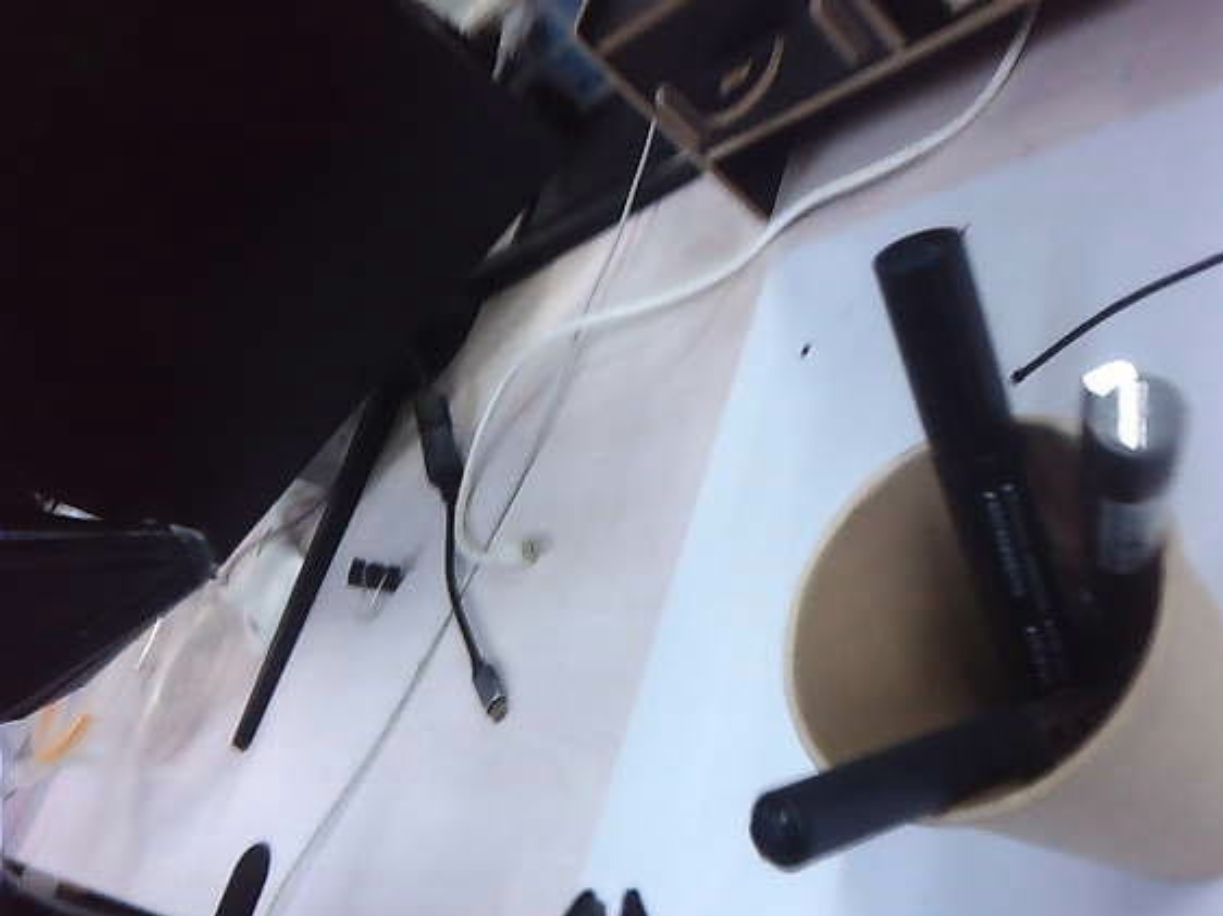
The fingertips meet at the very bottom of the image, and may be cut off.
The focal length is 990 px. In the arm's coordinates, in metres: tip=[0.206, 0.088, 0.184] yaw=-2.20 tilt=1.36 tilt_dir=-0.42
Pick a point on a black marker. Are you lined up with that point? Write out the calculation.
Black marker: at (973, 414)
Where the gripper would land, going straight down: below the picture
Offset right in the picture: about 0.027 m
Offset up in the picture: about 0.089 m
Picture right, in the arm's axes = (cos(yaw), sin(yaw)) = (cos(-2.20), sin(-2.20)) = (-0.589, -0.808)
Picture up, in the arm's axes = (-sin(yaw), cos(yaw)) = (0.808, -0.589)
Move = offset right * picture right + offset up * picture up = 0.027 * (-0.589, -0.808) + 0.089 * (0.808, -0.589) = (0.056, -0.074) m
Goal = tip + move = (0.206, 0.088) + (0.056, -0.074) = (0.262, 0.014) m
Distance to move = sqrt(0.056^2 + (-0.074)^2) = 0.093 m
Lined up (within 0.02 m)? 0.093 >= 0.02, so no
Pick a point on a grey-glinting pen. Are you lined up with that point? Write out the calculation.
Grey-glinting pen: at (1132, 447)
Where the gripper would land, going straight down: below the picture
Offset right in the picture: about 0.052 m
Offset up in the picture: about 0.055 m
Picture right, in the arm's axes = (cos(yaw), sin(yaw)) = (cos(-2.20), sin(-2.20)) = (-0.589, -0.808)
Picture up, in the arm's axes = (-sin(yaw), cos(yaw)) = (0.808, -0.589)
Move = offset right * picture right + offset up * picture up = 0.052 * (-0.589, -0.808) + 0.055 * (0.808, -0.589) = (0.014, -0.074) m
Goal = tip + move = (0.206, 0.088) + (0.014, -0.074) = (0.220, 0.014) m
Distance to move = sqrt(0.014^2 + (-0.074)^2) = 0.075 m
Lined up (within 0.02 m)? 0.075 >= 0.02, so no
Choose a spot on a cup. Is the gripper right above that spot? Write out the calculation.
Cup: at (1187, 740)
Where the gripper would land, going straight down: below the picture
Offset right in the picture: about 0.031 m
Offset up in the picture: about 0.045 m
Picture right, in the arm's axes = (cos(yaw), sin(yaw)) = (cos(-2.20), sin(-2.20)) = (-0.589, -0.808)
Picture up, in the arm's axes = (-sin(yaw), cos(yaw)) = (0.808, -0.589)
Move = offset right * picture right + offset up * picture up = 0.031 * (-0.589, -0.808) + 0.045 * (0.808, -0.589) = (0.018, -0.052) m
Goal = tip + move = (0.206, 0.088) + (0.018, -0.052) = (0.224, 0.036) m
Distance to move = sqrt(0.018^2 + (-0.052)^2) = 0.055 m
Lined up (within 0.02 m)? 0.055 >= 0.02, so no
